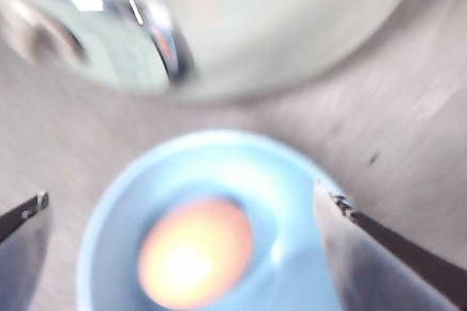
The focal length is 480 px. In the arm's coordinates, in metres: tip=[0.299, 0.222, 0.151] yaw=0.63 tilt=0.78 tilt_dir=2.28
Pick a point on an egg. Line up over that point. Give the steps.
Egg: pixel (194, 255)
Where the gripper would land: (200, 250)
Gap right in the image ~ -0.003 m
Gap up in the image ~ -0.002 m
Image right, in the arm's axes = (cos(yaw), sin(yaw)) = (cos(0.63), sin(0.63)) = (0.808, 0.589)
Image up, in the arm's axes = (-sin(yaw), cos(yaw)) = (-0.589, 0.808)
Move = gap right * image right + gap up * image up = -0.003 * (0.808, 0.589) + (-0.002) * (-0.589, 0.808) = (-0.001, -0.003) m
Target = tip + move = (0.299, 0.222) + (-0.001, -0.003) = (0.298, 0.219) m
Distance to move = sqrt((-0.001)**2 + (-0.003)**2) = 0.003 m
Lined up before moving (within 0.02 m)? 0.003 < 0.02, so yes
